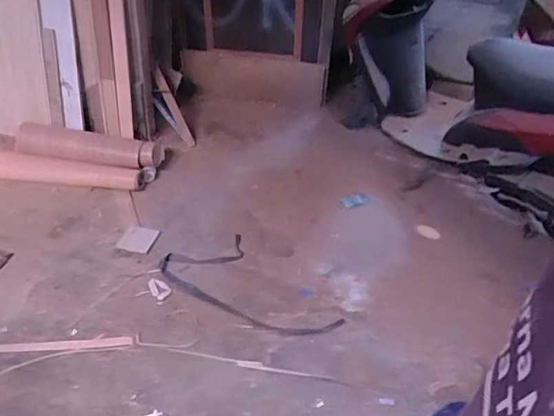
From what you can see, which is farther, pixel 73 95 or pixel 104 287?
pixel 73 95

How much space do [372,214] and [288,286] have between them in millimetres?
586

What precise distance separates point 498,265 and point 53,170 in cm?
191.6

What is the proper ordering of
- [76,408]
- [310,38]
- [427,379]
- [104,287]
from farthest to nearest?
[310,38]
[104,287]
[427,379]
[76,408]

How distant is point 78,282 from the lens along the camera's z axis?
178.0cm

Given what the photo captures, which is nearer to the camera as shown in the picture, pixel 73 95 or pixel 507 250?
pixel 507 250

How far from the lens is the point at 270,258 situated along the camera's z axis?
190.3cm

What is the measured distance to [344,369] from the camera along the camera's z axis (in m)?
1.599

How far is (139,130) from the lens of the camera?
2.411 meters

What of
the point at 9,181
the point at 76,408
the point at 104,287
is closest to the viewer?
the point at 76,408

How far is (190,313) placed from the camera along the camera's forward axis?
1.702 m

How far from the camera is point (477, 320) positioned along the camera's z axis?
1.796m

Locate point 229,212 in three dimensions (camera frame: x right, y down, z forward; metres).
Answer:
(-0.199, 0.017, 2.066)

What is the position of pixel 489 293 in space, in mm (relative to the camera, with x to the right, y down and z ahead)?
(802, 325, 1889)

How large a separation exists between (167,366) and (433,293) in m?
1.000

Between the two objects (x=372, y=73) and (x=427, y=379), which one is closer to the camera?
(x=427, y=379)

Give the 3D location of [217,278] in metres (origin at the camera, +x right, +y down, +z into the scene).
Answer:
(-0.217, 0.259, 1.812)

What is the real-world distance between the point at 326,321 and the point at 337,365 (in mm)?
162

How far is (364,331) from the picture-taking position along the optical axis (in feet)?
5.608

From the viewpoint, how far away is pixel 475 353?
1.677 metres

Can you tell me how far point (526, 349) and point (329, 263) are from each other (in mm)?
1592

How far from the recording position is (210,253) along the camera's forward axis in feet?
6.265

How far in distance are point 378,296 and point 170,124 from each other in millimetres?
1460
